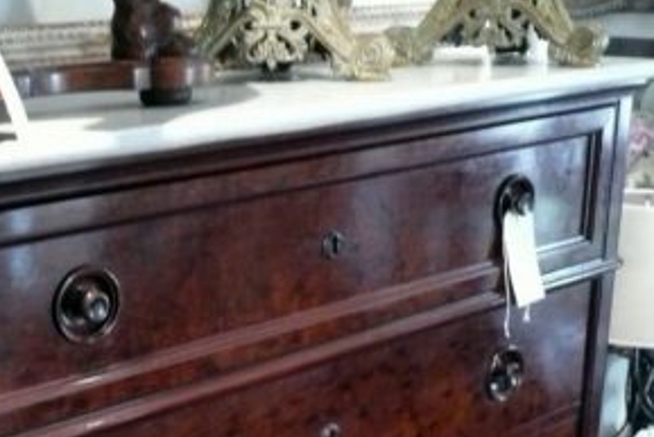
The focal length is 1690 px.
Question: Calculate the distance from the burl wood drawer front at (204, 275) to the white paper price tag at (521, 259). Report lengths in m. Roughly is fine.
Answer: Measured in 3D, the distance from the burl wood drawer front at (204, 275) to the white paper price tag at (521, 259) is 0.6 m.

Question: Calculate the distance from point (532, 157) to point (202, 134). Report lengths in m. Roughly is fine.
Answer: Measured in 3D, the distance from point (532, 157) to point (202, 134) is 0.6 m.

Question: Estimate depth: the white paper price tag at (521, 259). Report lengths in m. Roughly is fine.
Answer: The distance between the camera and the white paper price tag at (521, 259) comes out to 2.3 m.

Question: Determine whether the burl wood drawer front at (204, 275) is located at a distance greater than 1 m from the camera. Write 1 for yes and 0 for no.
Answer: 1

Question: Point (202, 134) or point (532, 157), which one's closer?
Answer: Out of point (532, 157) and point (202, 134), closest to the camera is point (202, 134).

